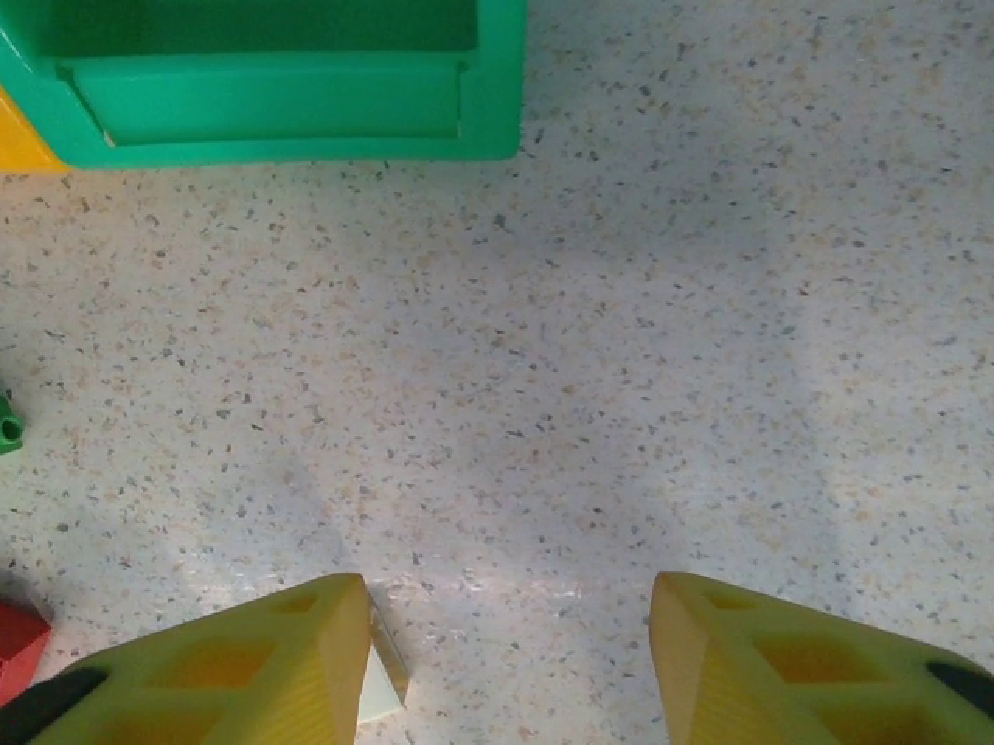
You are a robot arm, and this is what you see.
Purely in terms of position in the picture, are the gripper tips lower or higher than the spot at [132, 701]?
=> Higher.
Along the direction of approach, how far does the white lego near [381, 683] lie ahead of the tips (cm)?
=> Roughly 6.5 cm.
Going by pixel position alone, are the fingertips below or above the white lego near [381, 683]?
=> Above.
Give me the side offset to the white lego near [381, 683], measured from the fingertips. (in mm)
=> Left by 40 mm.
